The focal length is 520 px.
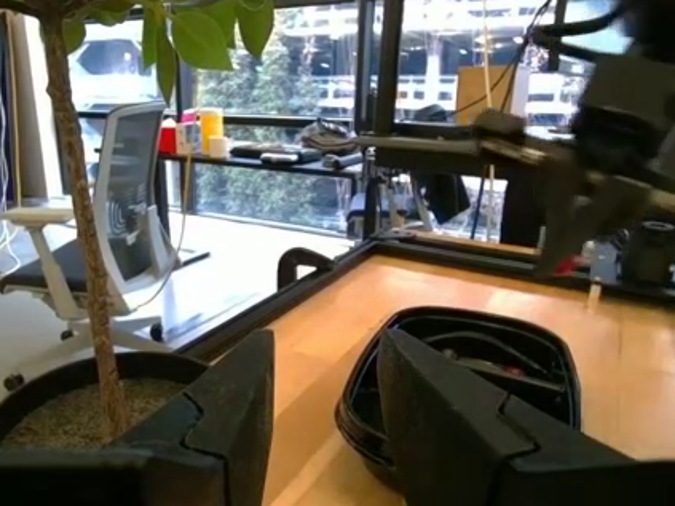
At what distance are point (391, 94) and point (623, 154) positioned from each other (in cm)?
91.8

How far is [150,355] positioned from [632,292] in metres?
0.62

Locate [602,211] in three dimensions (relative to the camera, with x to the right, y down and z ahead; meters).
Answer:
(0.173, -0.027, 0.360)

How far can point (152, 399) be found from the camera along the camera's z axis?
0.926ft

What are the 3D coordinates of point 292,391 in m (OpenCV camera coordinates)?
(-0.039, 0.119, 0.438)

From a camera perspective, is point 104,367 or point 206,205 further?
point 206,205

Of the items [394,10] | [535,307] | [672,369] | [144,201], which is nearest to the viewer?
[672,369]

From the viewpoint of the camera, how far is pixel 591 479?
4.6 cm

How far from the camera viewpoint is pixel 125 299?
1734 millimetres

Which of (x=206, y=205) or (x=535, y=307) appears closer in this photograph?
(x=535, y=307)

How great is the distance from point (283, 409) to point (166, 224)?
2.01 m

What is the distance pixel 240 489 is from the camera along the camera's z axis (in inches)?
2.63

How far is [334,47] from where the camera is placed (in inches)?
135.36

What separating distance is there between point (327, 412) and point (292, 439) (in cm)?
4.5

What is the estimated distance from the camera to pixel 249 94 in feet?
11.95

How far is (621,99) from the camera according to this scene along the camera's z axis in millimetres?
335

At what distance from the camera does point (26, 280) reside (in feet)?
5.67

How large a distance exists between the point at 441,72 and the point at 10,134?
332.7cm

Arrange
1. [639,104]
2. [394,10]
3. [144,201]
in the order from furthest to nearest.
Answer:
[144,201]
[394,10]
[639,104]

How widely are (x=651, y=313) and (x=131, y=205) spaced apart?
1633 millimetres

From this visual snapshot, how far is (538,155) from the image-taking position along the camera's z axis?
1.271 ft

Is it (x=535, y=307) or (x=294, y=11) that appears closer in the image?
(x=535, y=307)

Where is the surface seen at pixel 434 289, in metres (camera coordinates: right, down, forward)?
(0.124, 0.048, 0.692)
